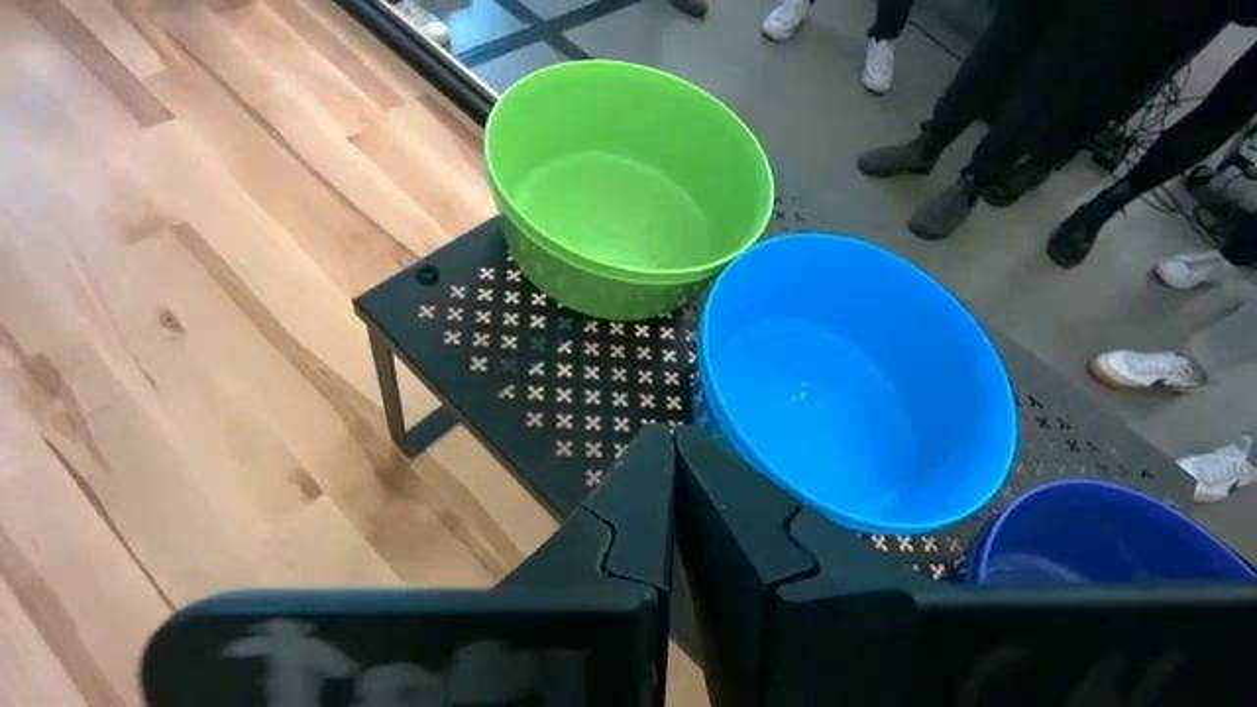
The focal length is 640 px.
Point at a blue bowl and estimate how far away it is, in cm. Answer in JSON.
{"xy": [855, 383], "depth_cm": 27.4}
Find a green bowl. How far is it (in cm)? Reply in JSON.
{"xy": [629, 187], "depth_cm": 30.9}
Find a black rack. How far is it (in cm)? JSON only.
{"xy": [572, 374], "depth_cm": 26.0}
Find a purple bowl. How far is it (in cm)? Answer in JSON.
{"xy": [1102, 541], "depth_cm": 25.3}
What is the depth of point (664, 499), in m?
0.078
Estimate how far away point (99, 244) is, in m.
0.413
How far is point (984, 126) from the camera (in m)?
1.952
